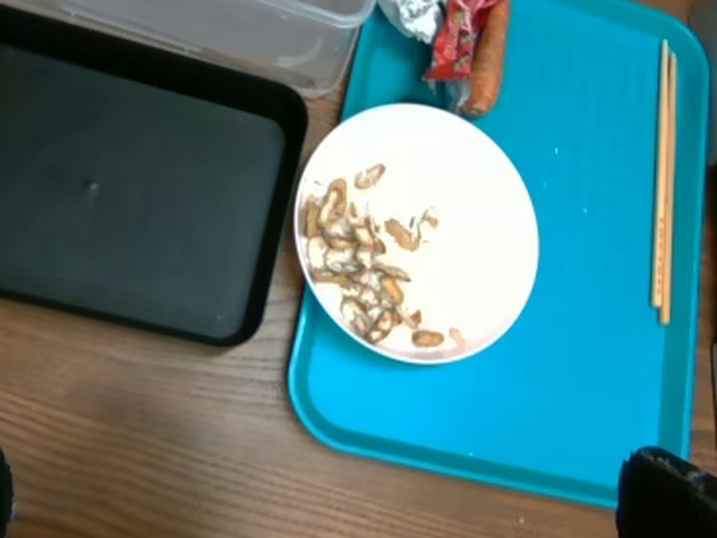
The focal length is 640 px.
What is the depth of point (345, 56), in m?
0.472
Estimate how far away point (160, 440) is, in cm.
41.5
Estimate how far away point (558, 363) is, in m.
0.478
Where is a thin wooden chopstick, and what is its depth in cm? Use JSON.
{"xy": [662, 97], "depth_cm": 54.7}
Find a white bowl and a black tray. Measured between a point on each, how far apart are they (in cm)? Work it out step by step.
White bowl: pixel (454, 176), depth ≈ 47.7 cm
Black tray: pixel (67, 166), depth ≈ 44.1 cm
Difference in the image plane ≈ 27.4 cm
Depth difference = 47.7 - 44.1 = 3.6 cm
Distance = sqrt(difference in the image plane^2 + depth difference^2) = sqrt(27.4^2 + 3.6^2) = 27.6 cm
